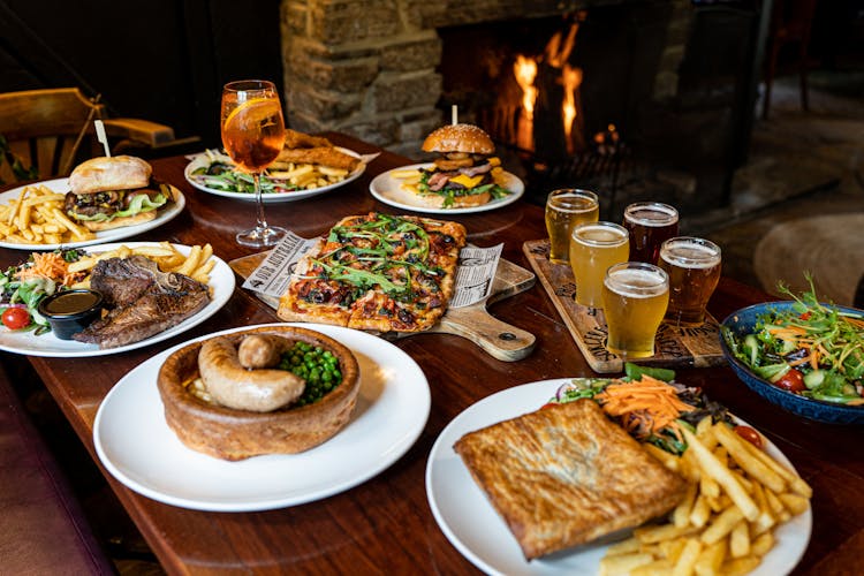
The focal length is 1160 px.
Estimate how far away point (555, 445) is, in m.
1.00
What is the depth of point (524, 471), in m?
0.98
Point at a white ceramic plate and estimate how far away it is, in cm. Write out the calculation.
Location: (264, 476)
Endpoints: (103, 462), (427, 414)
Span in pixels = √((427 − 103)² + (462 − 414)²) = 328 px
Real span ≈ 29.5 cm
Depth = focal length × real span ÷ span in pixels = 1160 × 29.5 ÷ 328 = 104.3 cm
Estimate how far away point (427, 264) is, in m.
1.34
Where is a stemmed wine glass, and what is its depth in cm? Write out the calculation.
Location: (254, 143)
Endpoints: (248, 80), (262, 247)
Span in pixels = √((262 − 248)² + (247 − 80)²) = 168 px
Real span ≈ 21.1 cm
Depth = focal length × real span ÷ span in pixels = 1160 × 21.1 ÷ 168 = 145.7 cm
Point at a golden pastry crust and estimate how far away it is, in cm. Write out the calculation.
Location: (567, 476)
Endpoints: (454, 448), (682, 494)
Span in pixels = √((682 − 454)² + (494 − 448)²) = 233 px
Real span ≈ 19.4 cm
Depth = focal length × real span ÷ span in pixels = 1160 × 19.4 ÷ 233 = 96.6 cm
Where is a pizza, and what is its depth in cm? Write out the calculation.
Location: (377, 274)
Endpoints: (280, 300), (457, 254)
Span in pixels = √((457 − 280)² + (300 − 254)²) = 183 px
Real span ≈ 20.6 cm
Depth = focal length × real span ÷ span in pixels = 1160 × 20.6 ÷ 183 = 130.6 cm
